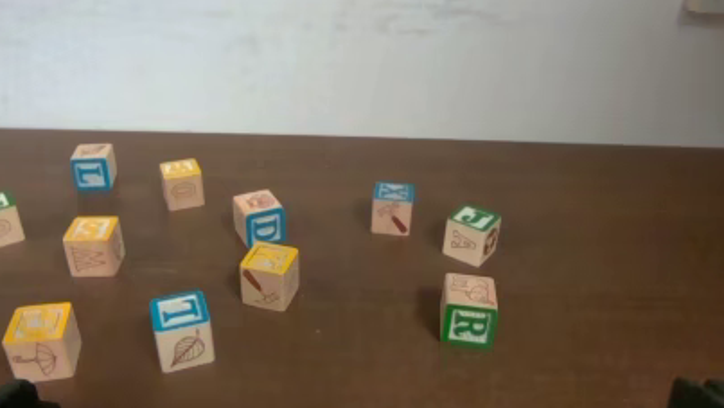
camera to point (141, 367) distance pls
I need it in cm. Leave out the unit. 32.8
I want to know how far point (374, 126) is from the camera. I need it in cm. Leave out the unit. 63.3
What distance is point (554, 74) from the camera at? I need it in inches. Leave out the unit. 24.1
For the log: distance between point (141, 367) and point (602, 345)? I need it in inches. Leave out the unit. 11.0
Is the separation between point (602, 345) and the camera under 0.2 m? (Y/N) N.
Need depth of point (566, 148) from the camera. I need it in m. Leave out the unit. 0.640
